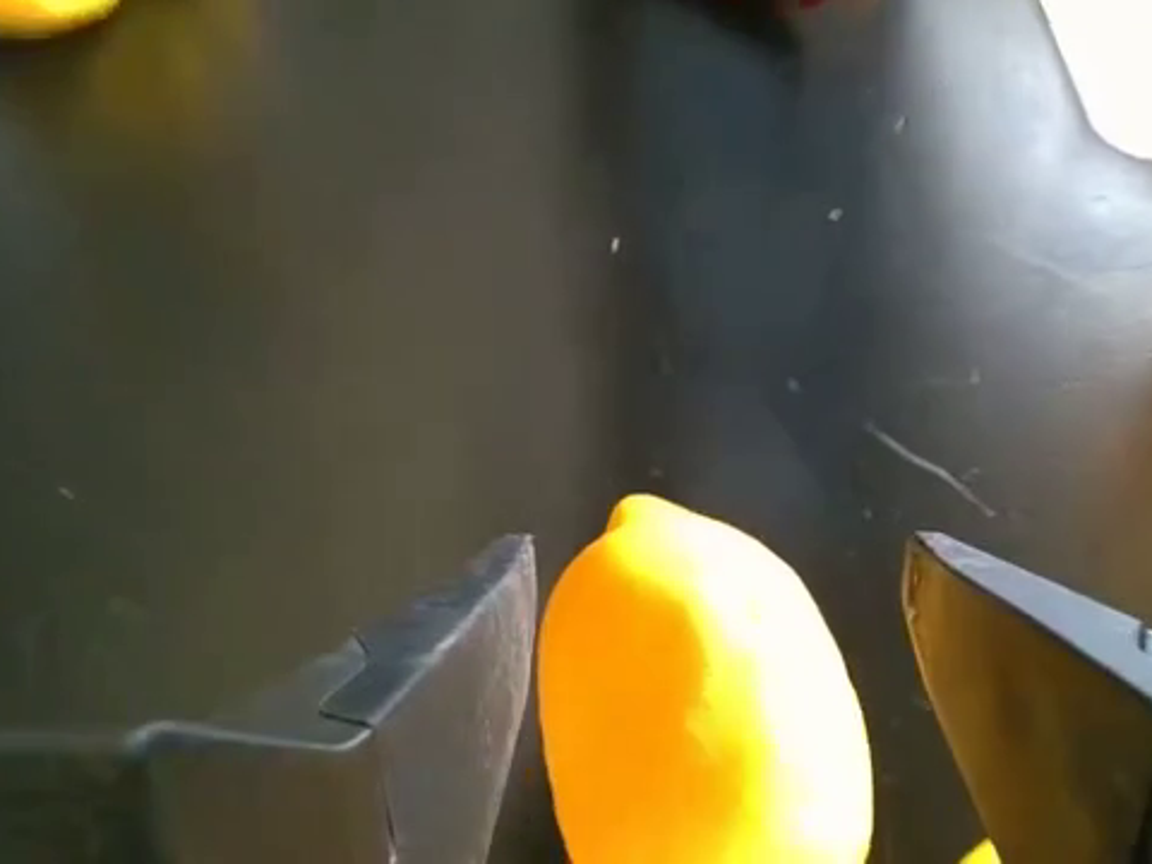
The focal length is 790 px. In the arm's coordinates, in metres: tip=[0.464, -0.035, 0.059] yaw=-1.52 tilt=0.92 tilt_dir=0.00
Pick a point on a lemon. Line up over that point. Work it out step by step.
Lemon: pixel (706, 699)
Going straight down, the gripper lands at: (724, 594)
Error right in the image ≈ -0.004 m
Error up in the image ≈ -0.016 m
Image right, in the arm's axes = (cos(yaw), sin(yaw)) = (cos(-1.52), sin(-1.52)) = (0.051, -0.999)
Image up, in the arm's axes = (-sin(yaw), cos(yaw)) = (0.999, 0.051)
Move = error right · image right + error up · image up = -0.004 · (0.051, -0.999) + (-0.016) · (0.999, 0.051) = (-0.016, 0.003) m
Target = tip + move = (0.464, -0.035) + (-0.016, 0.003) = (0.448, -0.032) m
Length of the move = √((-0.016)² + 0.003²) = 0.016 m
Lined up before moving (within 0.02 m)? 0.016 < 0.02, so yes
